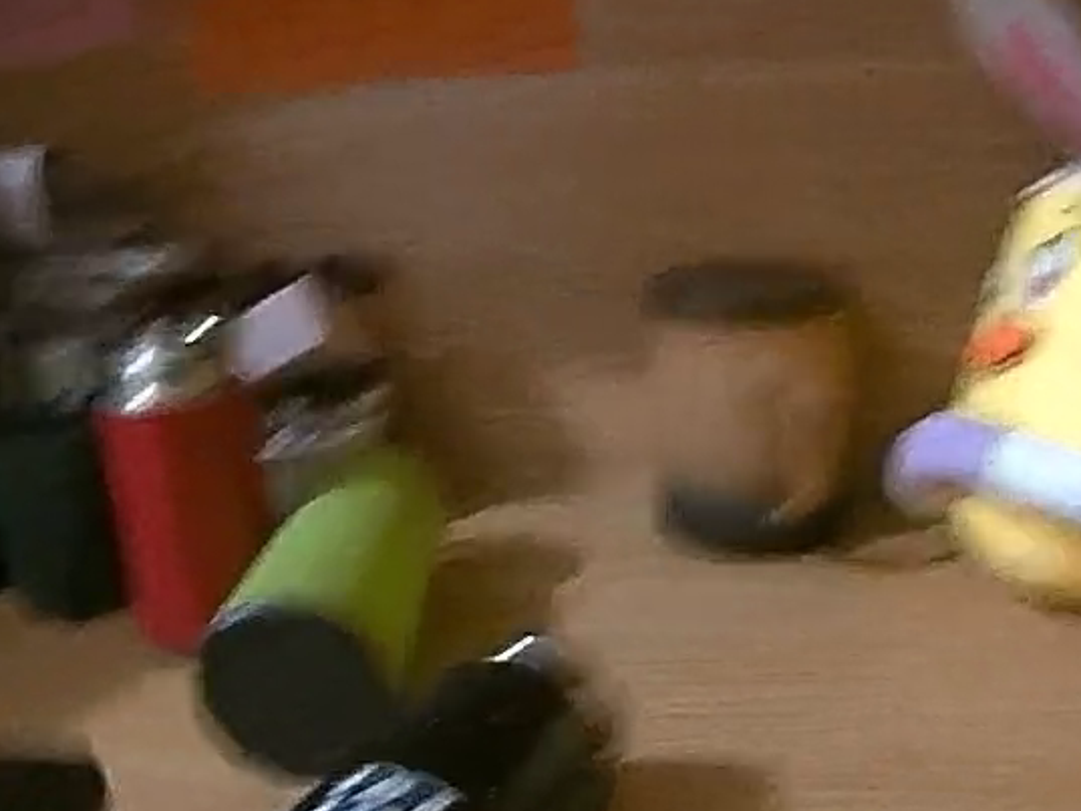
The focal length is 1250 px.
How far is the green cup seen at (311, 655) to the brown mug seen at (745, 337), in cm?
The actual distance between the green cup seen at (311, 655) and the brown mug seen at (745, 337) is close to 22.6 centimeters.
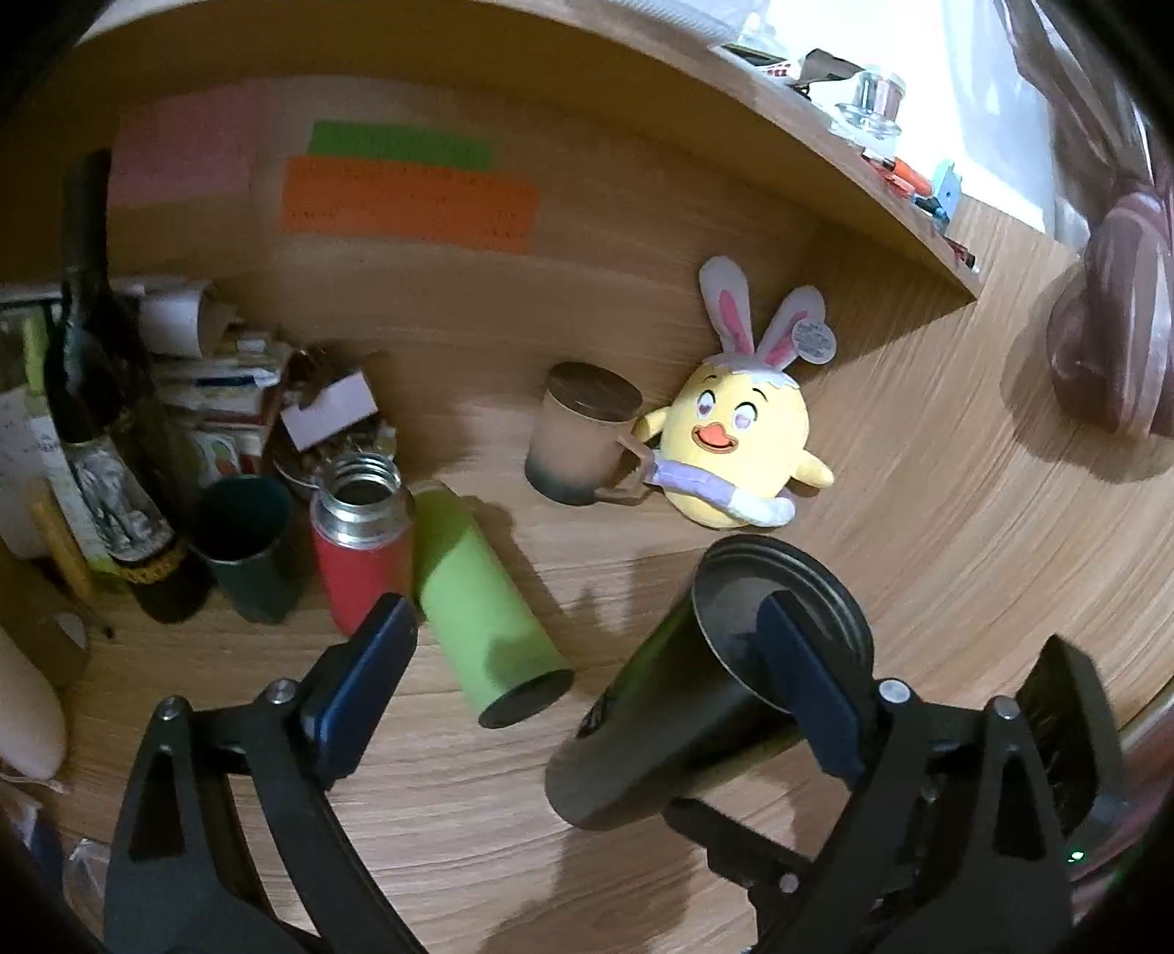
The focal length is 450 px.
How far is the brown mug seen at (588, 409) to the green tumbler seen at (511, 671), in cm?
The actual distance between the brown mug seen at (588, 409) and the green tumbler seen at (511, 671) is close to 22.4 centimeters.
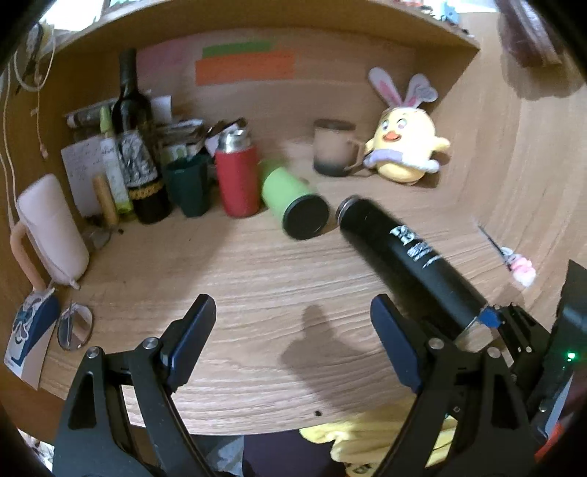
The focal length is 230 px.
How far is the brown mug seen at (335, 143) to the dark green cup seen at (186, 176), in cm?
The actual distance between the brown mug seen at (335, 143) and the dark green cup seen at (186, 176) is close to 28.8 centimeters.
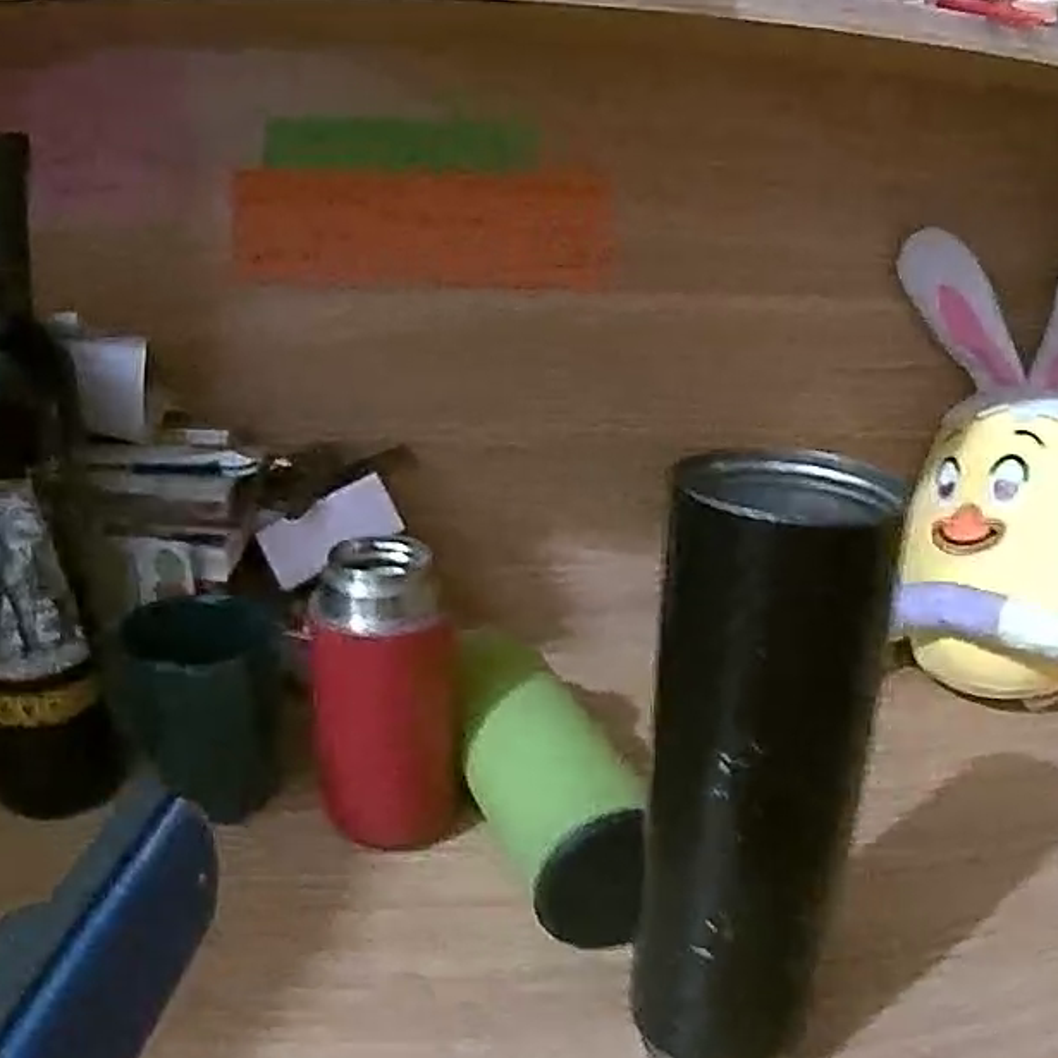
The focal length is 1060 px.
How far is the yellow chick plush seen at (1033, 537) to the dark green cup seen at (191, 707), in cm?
The actual distance between the yellow chick plush seen at (1033, 537) and the dark green cup seen at (191, 707) is close to 42.2 centimeters.
